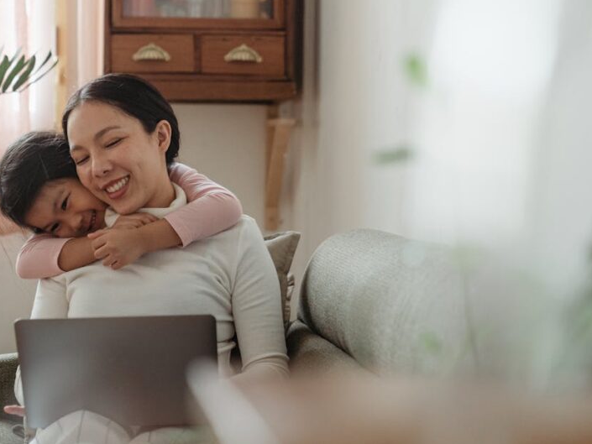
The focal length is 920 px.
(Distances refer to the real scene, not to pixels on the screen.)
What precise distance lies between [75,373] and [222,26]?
155 cm

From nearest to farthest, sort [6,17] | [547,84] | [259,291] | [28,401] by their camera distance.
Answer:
[547,84] < [28,401] < [259,291] < [6,17]

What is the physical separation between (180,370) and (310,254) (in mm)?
1498

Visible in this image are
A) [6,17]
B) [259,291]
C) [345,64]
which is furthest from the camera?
[6,17]

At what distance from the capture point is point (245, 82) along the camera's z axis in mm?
2616

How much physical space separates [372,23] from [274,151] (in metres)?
0.83

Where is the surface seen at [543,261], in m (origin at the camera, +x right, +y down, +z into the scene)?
(0.06, 0.01, 0.23)

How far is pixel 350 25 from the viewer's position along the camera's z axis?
90.3 inches

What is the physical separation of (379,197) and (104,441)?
98 centimetres

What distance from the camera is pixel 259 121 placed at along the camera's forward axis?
3036 mm

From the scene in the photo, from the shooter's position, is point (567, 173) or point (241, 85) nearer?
point (567, 173)

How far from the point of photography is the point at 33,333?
1241 mm

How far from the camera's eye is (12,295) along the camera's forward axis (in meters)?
2.90

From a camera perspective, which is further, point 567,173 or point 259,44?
point 259,44

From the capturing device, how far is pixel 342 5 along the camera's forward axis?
2.39m

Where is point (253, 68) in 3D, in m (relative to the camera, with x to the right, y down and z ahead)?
(-0.12, -0.44, 2.61)

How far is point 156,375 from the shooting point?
1205 mm

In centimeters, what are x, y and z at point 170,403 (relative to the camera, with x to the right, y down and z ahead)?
(-17, 24, 121)

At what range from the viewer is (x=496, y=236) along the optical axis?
0.25m

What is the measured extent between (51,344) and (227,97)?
149 centimetres

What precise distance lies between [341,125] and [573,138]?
2.06 metres

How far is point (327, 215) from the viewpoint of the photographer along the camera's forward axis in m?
2.51
